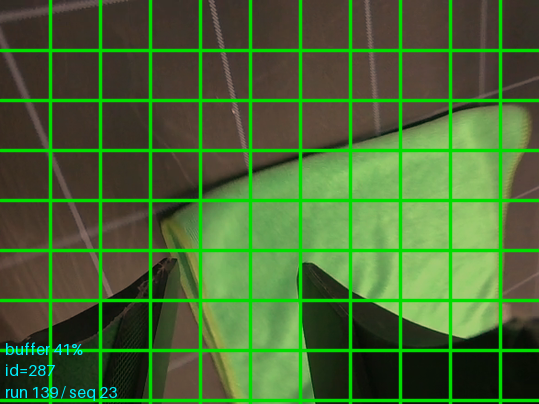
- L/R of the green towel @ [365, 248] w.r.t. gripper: right
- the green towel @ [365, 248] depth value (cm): 27.5
